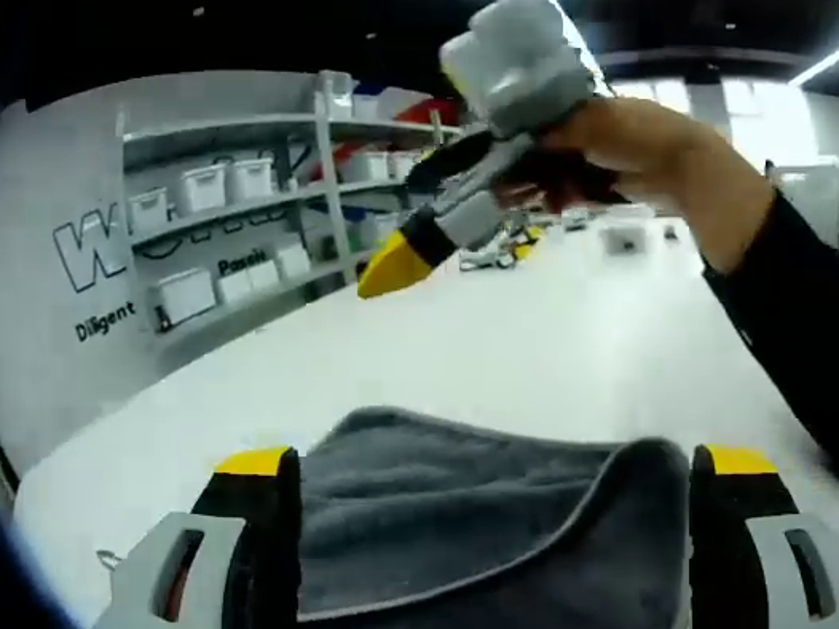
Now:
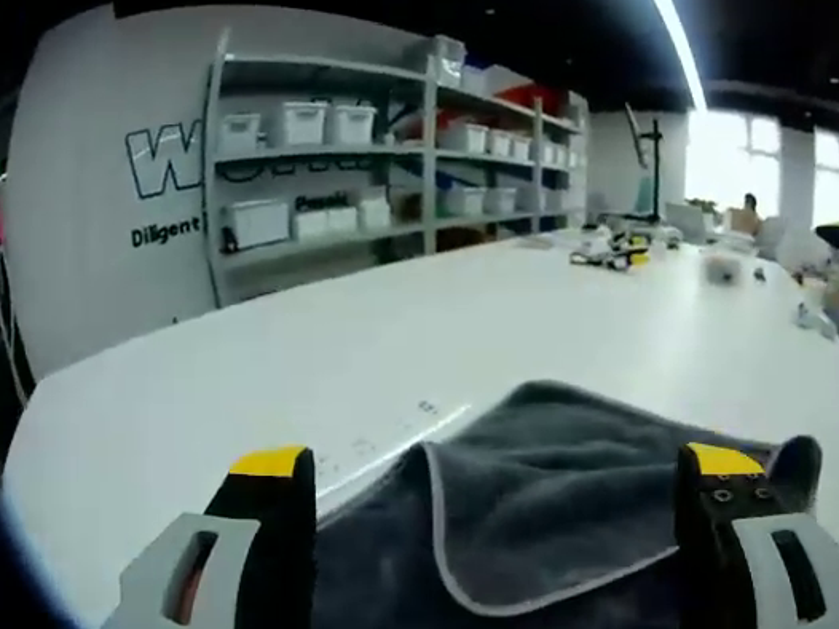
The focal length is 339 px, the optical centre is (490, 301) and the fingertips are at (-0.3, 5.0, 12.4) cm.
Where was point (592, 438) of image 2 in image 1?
[402, 462]
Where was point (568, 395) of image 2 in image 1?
[389, 418]
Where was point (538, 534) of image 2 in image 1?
[322, 561]
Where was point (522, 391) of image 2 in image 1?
[348, 420]
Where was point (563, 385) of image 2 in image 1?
[386, 409]
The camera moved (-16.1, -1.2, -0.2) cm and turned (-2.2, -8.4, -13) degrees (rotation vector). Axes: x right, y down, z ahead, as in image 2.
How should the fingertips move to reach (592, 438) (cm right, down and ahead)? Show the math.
Match in image 1: (402, 462)
Lens distortion: too large to triangulate
Depth by eye ≈ 28.9 cm
Right of the camera ≈ 9.6 cm
Down from the camera ≈ 12.8 cm
Offset = (right, down, depth) - fingertips = (9.6, 12.8, 28.9) - (-0.3, 5.0, 12.4) = (9.9, 7.8, 16.5) cm
If I closed now, would that point be between the fingertips? no
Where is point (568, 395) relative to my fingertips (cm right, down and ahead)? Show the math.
Match in image 1: (389, 418)
Lens distortion: too large to triangulate
Depth by eye ≈ 34.7 cm
Right of the camera ≈ 8.4 cm
Down from the camera ≈ 10.0 cm
Offset = (right, down, depth) - fingertips = (8.4, 10.0, 34.7) - (-0.3, 5.0, 12.4) = (8.7, 5.0, 22.3) cm
If I closed now, would that point be between the fingertips? no
